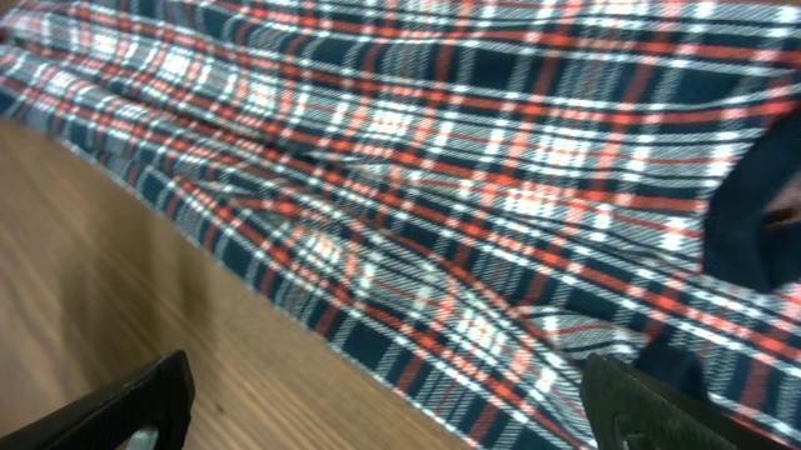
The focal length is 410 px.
Prompt: Need to align with the navy-trimmed armhole: what's my horizontal and vertical correction in centimetres?
Response: 12.2 centimetres to the right; 0.5 centimetres up.

Prompt: Need to align with the plaid cloth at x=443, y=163: what's my horizontal and vertical correction in centimetres?
Response: 2.3 centimetres to the right; 1.4 centimetres up.

Prompt: if the hand moves 3 centimetres straight ahead, does it still fall short of the navy-trimmed armhole
Answer yes or no.
Response: Yes.

Prompt: What forward advance puts the fingertips level with the plaid cloth in centimetres?
Response: 12.7 centimetres.

